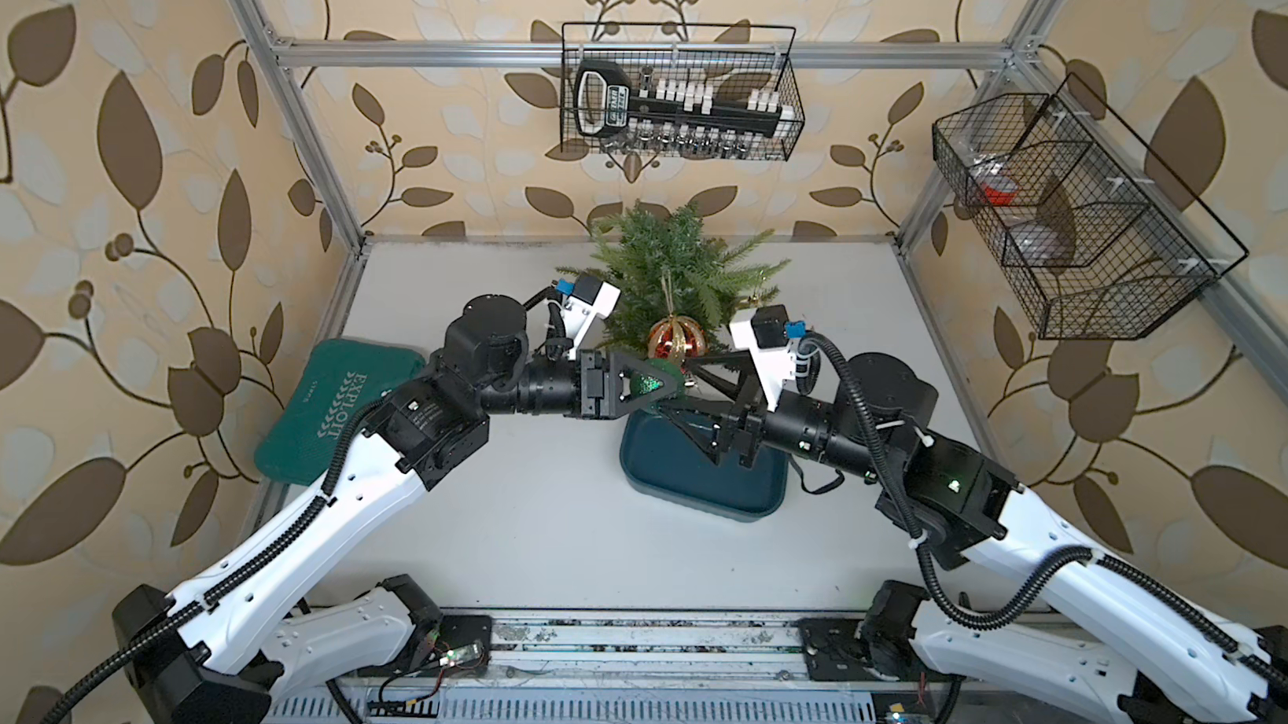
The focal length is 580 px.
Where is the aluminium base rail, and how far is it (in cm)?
(589, 648), 76.4 cm
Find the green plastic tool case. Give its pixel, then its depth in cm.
(339, 380), 96.4 cm
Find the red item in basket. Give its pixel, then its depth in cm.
(995, 198), 83.7 cm
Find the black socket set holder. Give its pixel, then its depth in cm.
(681, 115), 85.1 cm
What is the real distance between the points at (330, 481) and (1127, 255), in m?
0.923
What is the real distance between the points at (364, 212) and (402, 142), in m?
0.210
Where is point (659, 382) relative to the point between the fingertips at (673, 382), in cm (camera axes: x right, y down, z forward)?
-1.8, -0.5, -3.3
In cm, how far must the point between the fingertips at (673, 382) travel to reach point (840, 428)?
17.1
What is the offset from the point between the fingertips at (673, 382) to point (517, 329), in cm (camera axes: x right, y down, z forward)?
-14.9, -6.1, -11.3
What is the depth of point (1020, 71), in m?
0.923
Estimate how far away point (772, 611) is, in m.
0.789
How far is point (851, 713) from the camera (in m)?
0.714
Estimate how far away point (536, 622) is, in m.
0.784
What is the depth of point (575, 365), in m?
0.567
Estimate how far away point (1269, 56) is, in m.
0.604
